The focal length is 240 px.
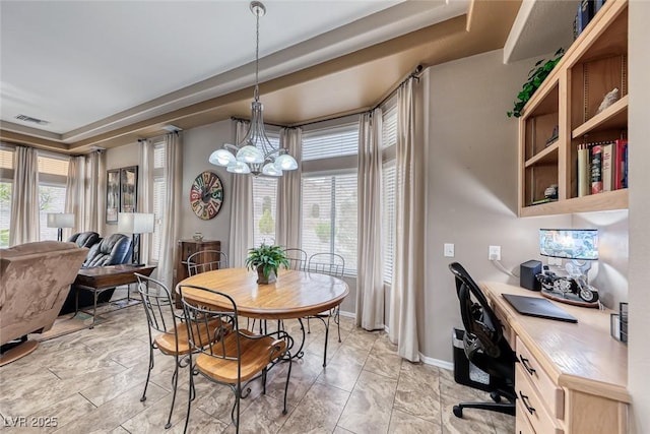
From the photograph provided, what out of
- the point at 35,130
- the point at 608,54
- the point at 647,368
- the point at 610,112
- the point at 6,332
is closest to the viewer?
the point at 647,368

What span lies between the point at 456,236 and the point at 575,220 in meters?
0.82

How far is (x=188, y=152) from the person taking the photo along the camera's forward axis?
4.16 meters

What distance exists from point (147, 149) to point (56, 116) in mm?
1643

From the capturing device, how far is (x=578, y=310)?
4.79 feet

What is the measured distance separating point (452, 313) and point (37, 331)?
442 cm

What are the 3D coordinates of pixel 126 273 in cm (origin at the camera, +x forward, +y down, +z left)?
(335, 79, 277)

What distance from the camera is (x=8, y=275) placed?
6.74 ft

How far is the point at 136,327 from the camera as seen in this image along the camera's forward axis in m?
3.05

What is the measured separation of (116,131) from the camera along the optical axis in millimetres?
4668

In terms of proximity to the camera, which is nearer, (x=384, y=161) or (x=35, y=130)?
(x=384, y=161)

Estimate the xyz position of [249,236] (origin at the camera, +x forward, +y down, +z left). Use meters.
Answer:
(3.67, 0.29, 1.16)

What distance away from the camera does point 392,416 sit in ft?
5.55

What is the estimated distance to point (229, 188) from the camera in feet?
12.4

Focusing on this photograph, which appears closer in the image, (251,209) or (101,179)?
(251,209)

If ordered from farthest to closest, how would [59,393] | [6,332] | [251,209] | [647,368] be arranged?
[251,209], [6,332], [59,393], [647,368]

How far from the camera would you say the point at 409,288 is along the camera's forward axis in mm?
2363

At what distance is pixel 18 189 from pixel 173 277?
4323 millimetres

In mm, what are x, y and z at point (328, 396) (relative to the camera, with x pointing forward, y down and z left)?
(1877, 1404, -28)

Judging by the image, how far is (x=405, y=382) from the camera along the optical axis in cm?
204

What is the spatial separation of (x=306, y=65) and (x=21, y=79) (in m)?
3.98

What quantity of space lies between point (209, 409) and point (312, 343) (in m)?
1.20

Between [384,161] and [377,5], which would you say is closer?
[377,5]
